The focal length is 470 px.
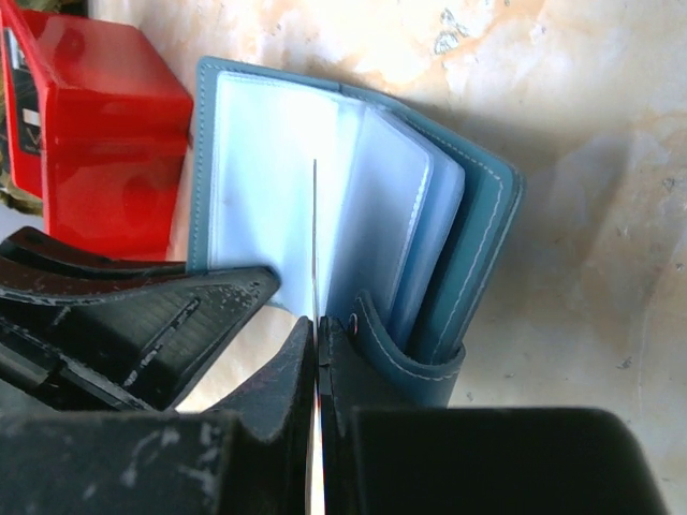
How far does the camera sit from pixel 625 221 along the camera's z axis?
110mm

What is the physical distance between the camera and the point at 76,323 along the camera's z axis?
0.190 m

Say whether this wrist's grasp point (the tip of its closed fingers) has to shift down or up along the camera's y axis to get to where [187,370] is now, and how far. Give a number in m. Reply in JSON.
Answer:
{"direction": "down", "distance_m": 0.030}

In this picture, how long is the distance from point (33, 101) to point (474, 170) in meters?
0.260

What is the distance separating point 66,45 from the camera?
25.0cm

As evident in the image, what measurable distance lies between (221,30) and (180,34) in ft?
0.165

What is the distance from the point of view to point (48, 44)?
0.240 m

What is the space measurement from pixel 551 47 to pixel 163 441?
0.408 feet

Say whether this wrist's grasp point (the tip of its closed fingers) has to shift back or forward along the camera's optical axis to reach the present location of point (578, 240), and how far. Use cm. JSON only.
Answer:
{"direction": "back", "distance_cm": 3.0}

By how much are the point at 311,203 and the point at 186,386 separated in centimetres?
10.1

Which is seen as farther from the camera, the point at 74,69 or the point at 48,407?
the point at 74,69

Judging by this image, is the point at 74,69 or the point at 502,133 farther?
the point at 74,69

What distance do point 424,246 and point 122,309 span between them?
0.141 metres

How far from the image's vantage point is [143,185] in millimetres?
281

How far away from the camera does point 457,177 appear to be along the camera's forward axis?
10.3cm

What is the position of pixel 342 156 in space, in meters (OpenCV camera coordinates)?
(0.000, -0.035, 0.161)

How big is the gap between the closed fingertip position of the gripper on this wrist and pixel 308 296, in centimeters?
5.5

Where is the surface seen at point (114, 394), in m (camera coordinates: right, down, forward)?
(-0.097, 0.058, 0.192)

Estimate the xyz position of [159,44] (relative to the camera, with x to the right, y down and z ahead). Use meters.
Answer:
(-0.118, -0.137, 0.294)

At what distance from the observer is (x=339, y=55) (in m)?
0.173

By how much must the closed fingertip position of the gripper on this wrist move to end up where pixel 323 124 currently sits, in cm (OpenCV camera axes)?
(0.0, -6.9, 1.6)

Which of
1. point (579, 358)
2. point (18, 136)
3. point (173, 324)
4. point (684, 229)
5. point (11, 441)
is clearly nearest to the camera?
point (11, 441)

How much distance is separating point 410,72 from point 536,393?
0.106 metres

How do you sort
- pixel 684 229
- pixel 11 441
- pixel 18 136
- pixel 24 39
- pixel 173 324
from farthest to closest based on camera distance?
pixel 18 136 > pixel 24 39 > pixel 173 324 > pixel 684 229 > pixel 11 441

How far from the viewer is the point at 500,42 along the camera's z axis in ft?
0.412

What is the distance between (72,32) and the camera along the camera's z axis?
26.6cm

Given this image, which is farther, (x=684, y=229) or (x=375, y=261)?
(x=375, y=261)
